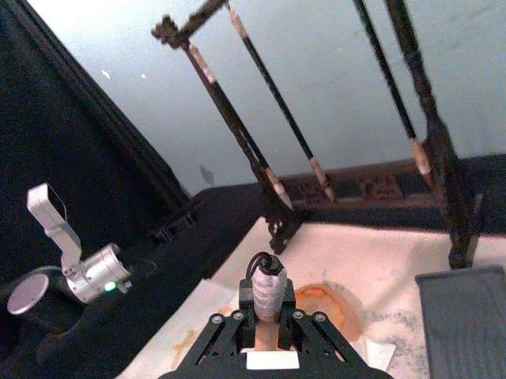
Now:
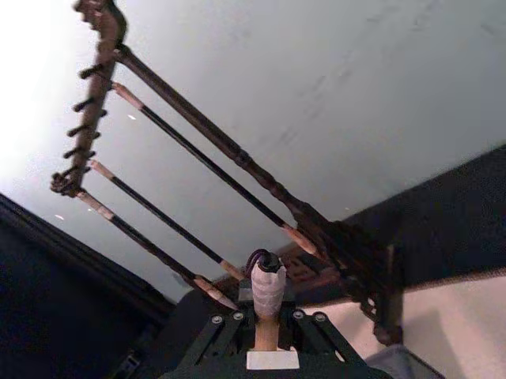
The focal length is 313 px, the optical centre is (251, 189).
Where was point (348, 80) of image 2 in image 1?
out of view
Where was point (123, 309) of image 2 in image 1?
[142, 184]
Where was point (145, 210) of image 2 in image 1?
[204, 94]
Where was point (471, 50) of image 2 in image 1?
out of view
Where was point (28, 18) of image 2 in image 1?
out of view
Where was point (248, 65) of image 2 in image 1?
out of view
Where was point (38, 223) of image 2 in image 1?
[81, 73]
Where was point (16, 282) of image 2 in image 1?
[52, 124]
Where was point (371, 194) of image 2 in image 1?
[456, 148]
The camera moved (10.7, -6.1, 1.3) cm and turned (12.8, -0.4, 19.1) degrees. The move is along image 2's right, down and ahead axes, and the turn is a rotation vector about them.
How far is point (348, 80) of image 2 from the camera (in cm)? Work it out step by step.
Same point in image 1: out of view, so can't triangulate
Depth ≈ 34.1 cm
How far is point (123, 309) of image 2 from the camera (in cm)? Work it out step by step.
Same point in image 1: (142, 184)
Lens distortion: small
Without the rotation = (142, 184) rotated by (-12.8, 0.4, -19.1) degrees = (157, 291)
Shift in x = 157 - 123 = 34 px
Pixels from centre = 157 - 251 = -94 px
Depth = (focal length * move right - pixels from centre * move ahead) / shift = (313 * 10.7 - (-94) * 1.3) / 34 = (3349.1 - (-122.2)) / 34 = 3471.3 / 34 = 102.1 cm
